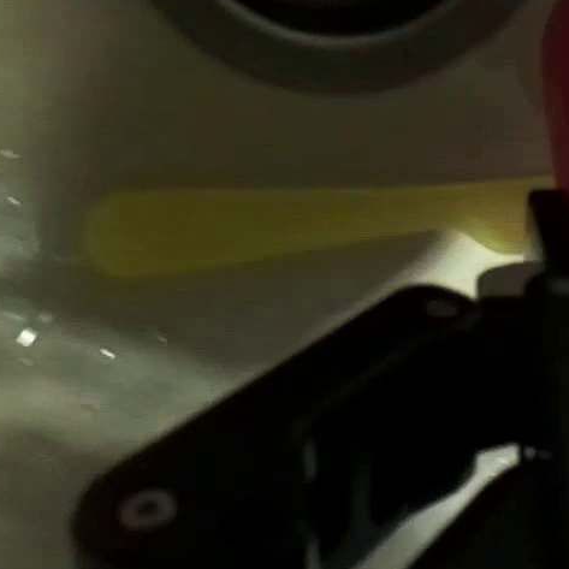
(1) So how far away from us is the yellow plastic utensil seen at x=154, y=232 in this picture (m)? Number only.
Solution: 0.219
